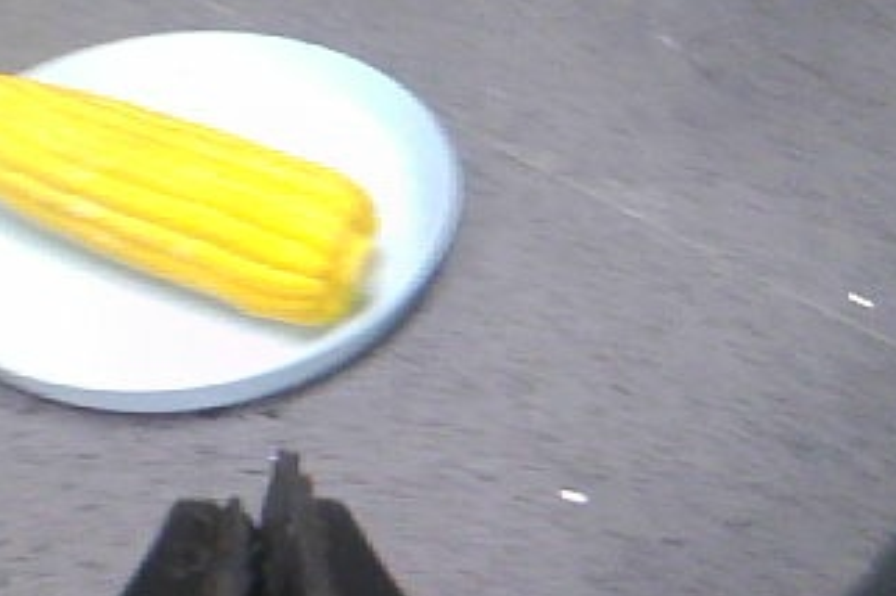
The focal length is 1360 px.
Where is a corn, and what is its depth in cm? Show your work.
Location: (257, 226)
Edges: (99, 251), (147, 112)
Size in the image = √((147 − 99)² + (251 − 112)²) = 147 px
Actual size ≈ 4.6 cm
Depth = focal length × actual size ÷ size in the image = 1360 × 4.6 ÷ 147 = 42.6 cm
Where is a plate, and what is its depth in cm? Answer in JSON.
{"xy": [79, 330], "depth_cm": 42.3}
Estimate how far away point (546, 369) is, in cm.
40.1
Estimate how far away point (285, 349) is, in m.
0.41
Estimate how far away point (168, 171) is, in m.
0.41
